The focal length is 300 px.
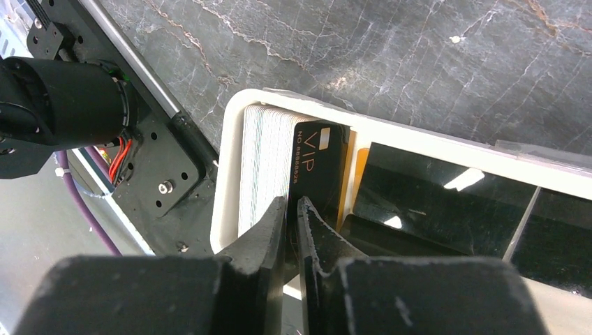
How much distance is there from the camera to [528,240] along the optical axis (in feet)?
0.521

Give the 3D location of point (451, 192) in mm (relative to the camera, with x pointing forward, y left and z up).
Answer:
(167, -87, -13)

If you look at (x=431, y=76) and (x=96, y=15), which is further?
(x=96, y=15)

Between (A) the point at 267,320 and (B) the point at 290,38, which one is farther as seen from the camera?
(B) the point at 290,38

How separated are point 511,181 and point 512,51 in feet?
0.214

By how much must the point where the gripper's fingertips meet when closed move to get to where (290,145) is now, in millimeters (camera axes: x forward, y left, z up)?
(-13, 0, 27)

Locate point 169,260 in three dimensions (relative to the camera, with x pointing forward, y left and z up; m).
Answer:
(0.034, 0.014, -0.010)

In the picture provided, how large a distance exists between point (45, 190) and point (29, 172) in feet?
0.556

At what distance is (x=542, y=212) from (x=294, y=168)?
0.130 metres

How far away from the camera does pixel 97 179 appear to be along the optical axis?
288 millimetres

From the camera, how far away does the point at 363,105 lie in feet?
0.593

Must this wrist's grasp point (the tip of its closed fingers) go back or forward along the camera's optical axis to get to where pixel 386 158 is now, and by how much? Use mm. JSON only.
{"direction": "forward", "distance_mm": 26}

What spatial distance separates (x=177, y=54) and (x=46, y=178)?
0.217 metres

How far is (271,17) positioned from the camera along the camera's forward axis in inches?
7.45

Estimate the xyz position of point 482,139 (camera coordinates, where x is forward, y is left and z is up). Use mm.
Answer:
(162, -101, 16)

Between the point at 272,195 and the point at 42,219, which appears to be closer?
the point at 272,195

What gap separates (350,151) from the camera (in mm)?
180

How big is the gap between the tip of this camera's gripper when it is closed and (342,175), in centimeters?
4.3

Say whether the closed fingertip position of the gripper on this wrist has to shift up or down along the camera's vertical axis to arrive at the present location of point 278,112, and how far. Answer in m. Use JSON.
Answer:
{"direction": "up", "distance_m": 0.042}

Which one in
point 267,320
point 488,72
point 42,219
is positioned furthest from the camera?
point 42,219

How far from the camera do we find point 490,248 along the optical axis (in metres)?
0.166

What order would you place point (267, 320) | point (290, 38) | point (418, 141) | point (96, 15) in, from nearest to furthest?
1. point (267, 320)
2. point (418, 141)
3. point (290, 38)
4. point (96, 15)

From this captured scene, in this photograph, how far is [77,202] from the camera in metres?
0.286

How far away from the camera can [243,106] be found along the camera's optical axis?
0.149 meters

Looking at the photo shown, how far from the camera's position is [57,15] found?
0.247 m

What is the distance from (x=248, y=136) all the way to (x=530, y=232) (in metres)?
0.156
